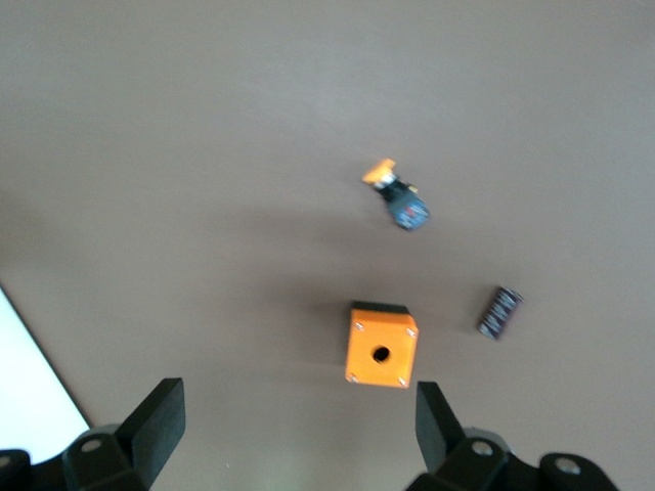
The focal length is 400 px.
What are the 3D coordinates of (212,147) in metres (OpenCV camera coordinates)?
(-0.137, -0.116, 0.460)

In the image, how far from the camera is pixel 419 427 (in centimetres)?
14.3

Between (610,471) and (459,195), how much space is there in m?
0.46

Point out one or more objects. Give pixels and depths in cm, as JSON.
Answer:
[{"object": "orange box", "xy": [383, 345], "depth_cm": 45.0}]

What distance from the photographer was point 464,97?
0.44m

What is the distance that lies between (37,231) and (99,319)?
0.439ft

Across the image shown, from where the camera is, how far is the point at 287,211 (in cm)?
47.6

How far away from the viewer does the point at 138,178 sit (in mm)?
470

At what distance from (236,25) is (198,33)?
4.4 centimetres

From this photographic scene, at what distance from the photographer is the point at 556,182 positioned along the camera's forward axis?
0.46 meters

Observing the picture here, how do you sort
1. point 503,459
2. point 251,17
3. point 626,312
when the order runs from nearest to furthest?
point 503,459
point 251,17
point 626,312

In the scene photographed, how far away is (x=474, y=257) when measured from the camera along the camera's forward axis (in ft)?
1.59

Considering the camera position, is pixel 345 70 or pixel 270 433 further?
pixel 270 433

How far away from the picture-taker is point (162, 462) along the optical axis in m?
0.13

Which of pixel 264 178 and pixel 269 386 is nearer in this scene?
pixel 264 178

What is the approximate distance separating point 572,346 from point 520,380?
79 mm

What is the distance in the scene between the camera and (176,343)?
0.52 metres

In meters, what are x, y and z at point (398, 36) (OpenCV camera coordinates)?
(0.074, -0.228, 0.425)
